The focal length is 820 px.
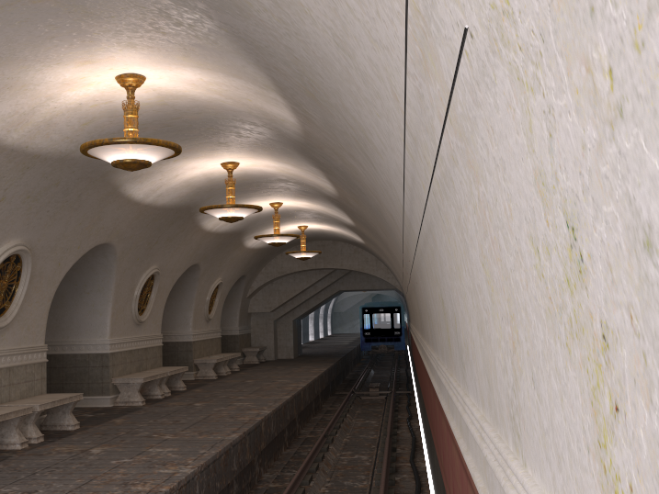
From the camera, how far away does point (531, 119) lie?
1055mm

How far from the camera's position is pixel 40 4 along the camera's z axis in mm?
6135

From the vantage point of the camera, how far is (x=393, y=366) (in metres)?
38.1

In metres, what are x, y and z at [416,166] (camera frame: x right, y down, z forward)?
(0.35, -0.32, 3.27)

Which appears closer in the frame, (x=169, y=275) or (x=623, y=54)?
(x=623, y=54)

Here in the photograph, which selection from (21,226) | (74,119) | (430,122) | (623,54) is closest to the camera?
(623,54)

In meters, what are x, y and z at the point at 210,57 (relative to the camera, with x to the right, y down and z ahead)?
(-1.04, -1.66, 7.06)

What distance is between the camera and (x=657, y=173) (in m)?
0.64

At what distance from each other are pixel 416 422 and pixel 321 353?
1329cm

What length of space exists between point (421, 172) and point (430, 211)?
0.26m

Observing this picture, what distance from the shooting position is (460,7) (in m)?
1.29

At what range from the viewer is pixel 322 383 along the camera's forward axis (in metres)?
21.9

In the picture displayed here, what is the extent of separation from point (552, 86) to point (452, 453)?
4.10 meters

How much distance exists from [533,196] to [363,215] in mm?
12453

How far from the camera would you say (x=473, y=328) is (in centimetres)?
260

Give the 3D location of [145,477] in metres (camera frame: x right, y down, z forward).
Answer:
(-1.82, 2.29, 8.00)

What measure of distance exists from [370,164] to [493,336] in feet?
14.4

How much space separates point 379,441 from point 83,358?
632 cm

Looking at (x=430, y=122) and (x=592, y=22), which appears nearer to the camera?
(x=592, y=22)

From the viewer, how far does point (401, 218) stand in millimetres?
6386

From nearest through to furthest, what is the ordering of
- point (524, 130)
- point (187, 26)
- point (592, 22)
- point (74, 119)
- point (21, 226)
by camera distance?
1. point (592, 22)
2. point (524, 130)
3. point (187, 26)
4. point (74, 119)
5. point (21, 226)

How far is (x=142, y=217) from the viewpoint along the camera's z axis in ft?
45.6

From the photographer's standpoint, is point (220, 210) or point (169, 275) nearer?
point (220, 210)
